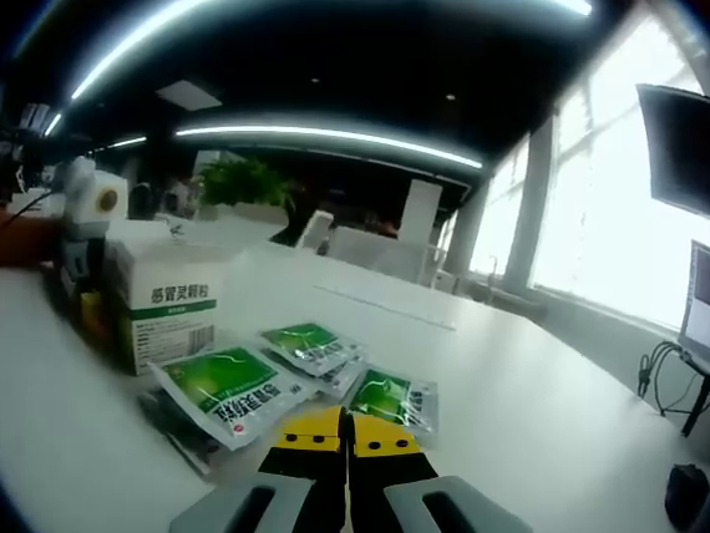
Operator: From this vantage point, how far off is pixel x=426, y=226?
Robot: That's 490.3 cm.
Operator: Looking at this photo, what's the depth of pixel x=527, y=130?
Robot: Close to 251.8 cm.
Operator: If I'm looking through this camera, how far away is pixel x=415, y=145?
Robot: Depth: 354.1 cm.
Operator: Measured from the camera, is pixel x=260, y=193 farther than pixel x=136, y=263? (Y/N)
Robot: Y
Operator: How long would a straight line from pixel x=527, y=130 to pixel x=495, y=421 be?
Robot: My estimate is 367.2 cm.
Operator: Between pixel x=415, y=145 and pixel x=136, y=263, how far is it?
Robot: Best guess: 400.4 cm.
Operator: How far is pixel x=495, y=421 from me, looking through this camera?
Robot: 17.6 cm or so.
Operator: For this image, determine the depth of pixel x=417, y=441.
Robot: Roughly 14.3 cm from the viewpoint.
